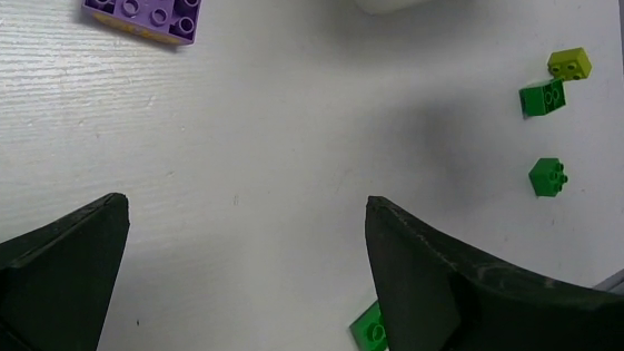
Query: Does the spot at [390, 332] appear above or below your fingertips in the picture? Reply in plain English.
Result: In the picture, the spot at [390, 332] is below the fingertips.
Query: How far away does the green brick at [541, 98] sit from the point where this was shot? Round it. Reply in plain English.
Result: Estimated at 46cm.
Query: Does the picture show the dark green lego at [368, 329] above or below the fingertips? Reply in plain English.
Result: In the picture, the dark green lego at [368, 329] is below the fingertips.
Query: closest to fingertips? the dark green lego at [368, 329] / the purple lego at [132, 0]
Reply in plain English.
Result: The purple lego is nearer.
